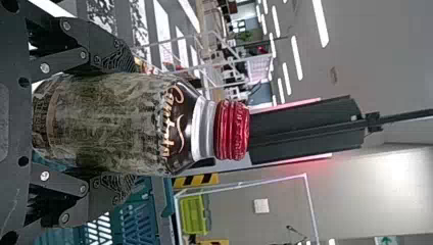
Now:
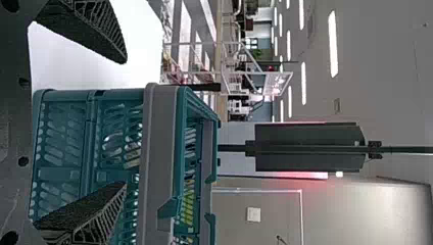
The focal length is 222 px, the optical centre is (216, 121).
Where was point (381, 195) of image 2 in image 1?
[390, 164]
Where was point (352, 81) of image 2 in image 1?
[345, 47]
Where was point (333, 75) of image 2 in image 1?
[324, 44]
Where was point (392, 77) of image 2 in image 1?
[385, 35]
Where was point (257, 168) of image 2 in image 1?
[254, 162]
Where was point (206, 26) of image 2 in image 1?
[186, 18]
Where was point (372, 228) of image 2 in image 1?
[385, 199]
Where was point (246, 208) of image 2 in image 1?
[253, 201]
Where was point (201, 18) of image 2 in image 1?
[179, 12]
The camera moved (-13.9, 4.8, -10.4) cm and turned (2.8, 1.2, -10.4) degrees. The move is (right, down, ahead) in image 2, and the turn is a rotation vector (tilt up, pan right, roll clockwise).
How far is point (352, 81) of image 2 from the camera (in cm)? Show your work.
Match in image 1: (345, 47)
Lens distortion: small
With the camera's turn undone = (345, 47) rotated by (-2.8, -1.2, 10.4) degrees = (347, 83)
Shift in x = 347 - 352 = -5 px, too small to triangulate
Depth: about 350.0 cm
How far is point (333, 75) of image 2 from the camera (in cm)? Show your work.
Match in image 1: (324, 44)
Lens distortion: small
With the camera's turn undone = (324, 44) rotated by (-2.8, -1.2, 10.4) degrees = (328, 76)
Shift in x = 328 - 333 = -5 px, too small to triangulate
Depth: about 423.2 cm
